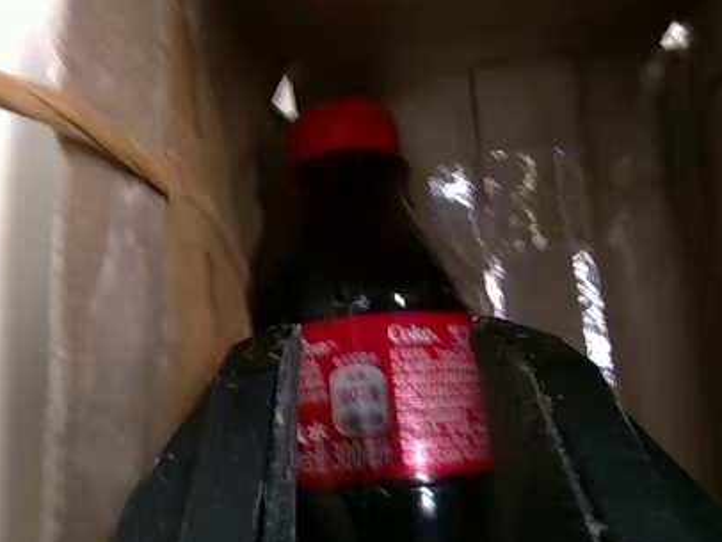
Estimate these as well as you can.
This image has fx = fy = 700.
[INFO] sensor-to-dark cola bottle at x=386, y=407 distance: 0.097 m
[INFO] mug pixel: can't see any mug
